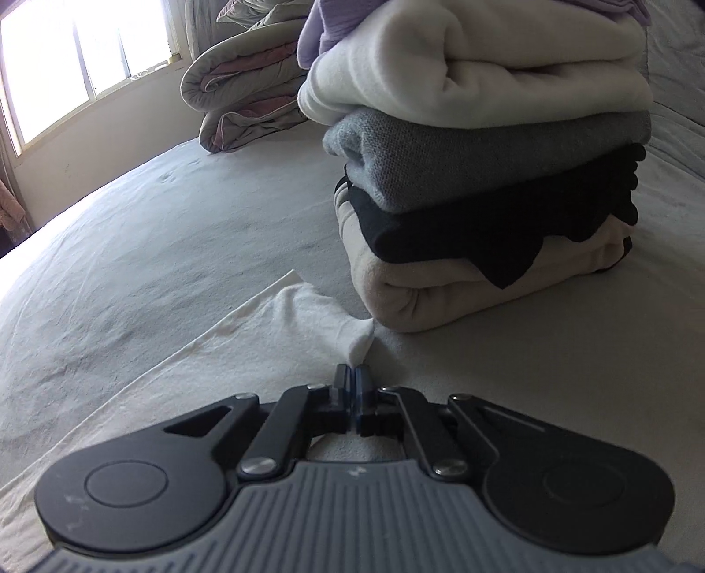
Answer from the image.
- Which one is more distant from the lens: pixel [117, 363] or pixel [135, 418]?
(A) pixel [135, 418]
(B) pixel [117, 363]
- B
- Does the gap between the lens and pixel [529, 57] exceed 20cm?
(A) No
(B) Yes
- A
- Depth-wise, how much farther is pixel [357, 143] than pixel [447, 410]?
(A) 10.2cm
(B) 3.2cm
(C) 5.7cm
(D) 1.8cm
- C
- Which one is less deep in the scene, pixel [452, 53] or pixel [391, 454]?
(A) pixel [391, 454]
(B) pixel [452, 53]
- B
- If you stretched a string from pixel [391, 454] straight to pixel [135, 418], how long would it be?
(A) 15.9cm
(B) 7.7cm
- A
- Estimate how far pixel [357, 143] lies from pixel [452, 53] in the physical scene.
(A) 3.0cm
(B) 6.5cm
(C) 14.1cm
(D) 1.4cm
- B
